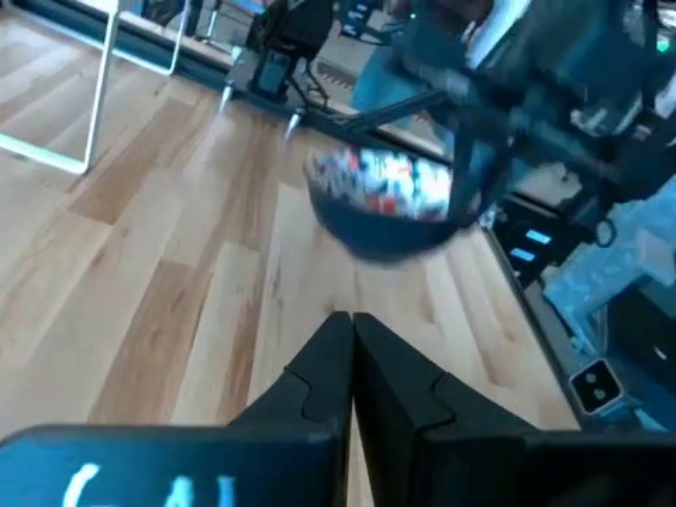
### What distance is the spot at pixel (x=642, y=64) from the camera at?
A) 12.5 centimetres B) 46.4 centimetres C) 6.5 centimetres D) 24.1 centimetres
D

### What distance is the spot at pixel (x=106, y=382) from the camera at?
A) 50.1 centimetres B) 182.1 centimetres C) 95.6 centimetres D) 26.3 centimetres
D

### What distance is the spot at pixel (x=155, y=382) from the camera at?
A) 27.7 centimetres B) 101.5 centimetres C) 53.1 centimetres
A

